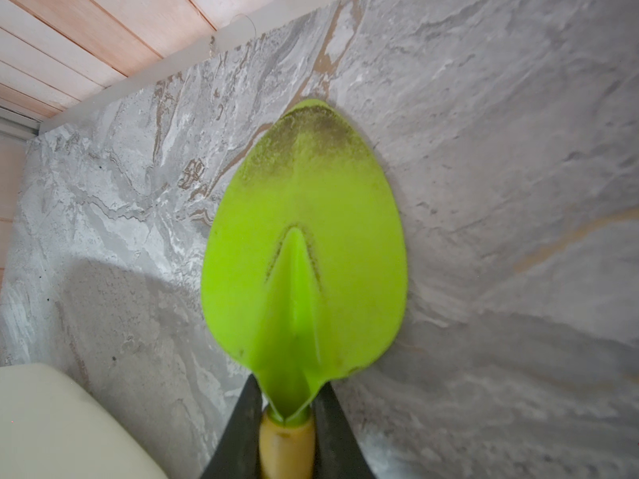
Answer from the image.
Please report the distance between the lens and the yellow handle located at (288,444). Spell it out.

Seven centimetres.

